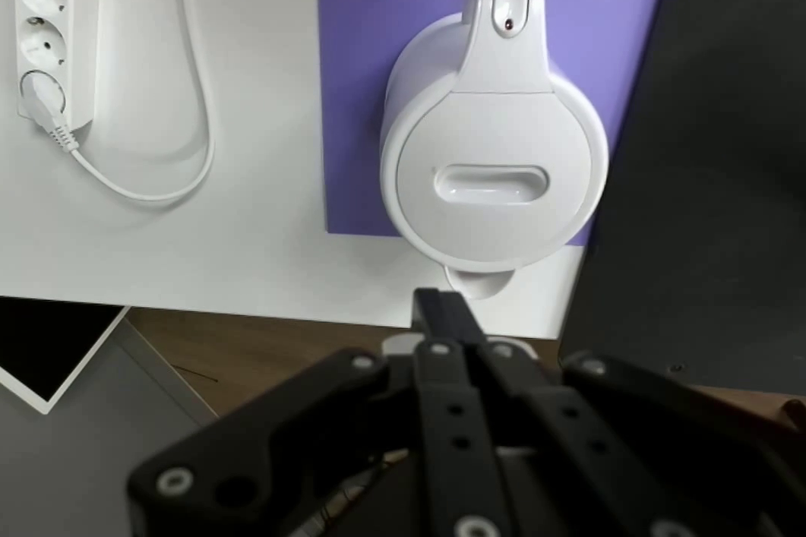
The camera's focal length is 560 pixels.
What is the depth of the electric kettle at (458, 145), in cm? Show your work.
Actual size ≈ 10.9 cm
Edge pixels: (380, 180), (580, 92)
Size in pixels = √((580 − 380)² + (180 − 92)²) = 219 px
Depth = focal length × actual size ÷ size in pixels = 560 × 10.9 ÷ 219 = 27.9 cm
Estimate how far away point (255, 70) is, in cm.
46.9
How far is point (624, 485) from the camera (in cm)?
7.8
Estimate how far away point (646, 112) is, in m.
0.440
